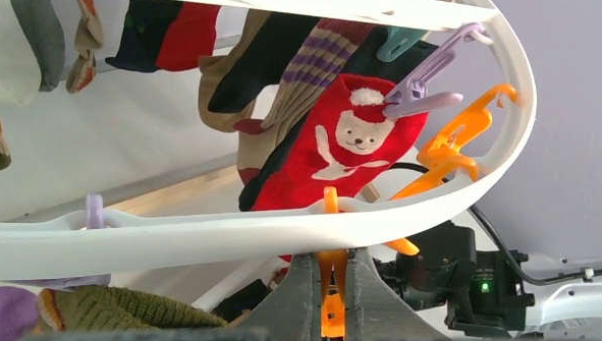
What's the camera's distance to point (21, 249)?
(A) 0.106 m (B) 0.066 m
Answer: A
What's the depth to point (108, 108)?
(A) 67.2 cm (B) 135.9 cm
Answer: A
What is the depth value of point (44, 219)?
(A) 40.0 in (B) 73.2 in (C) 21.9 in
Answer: C
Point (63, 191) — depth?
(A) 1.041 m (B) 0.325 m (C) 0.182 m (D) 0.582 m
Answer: D
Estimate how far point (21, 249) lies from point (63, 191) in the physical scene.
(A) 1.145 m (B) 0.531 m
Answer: B
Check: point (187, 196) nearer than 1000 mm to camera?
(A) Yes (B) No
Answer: A
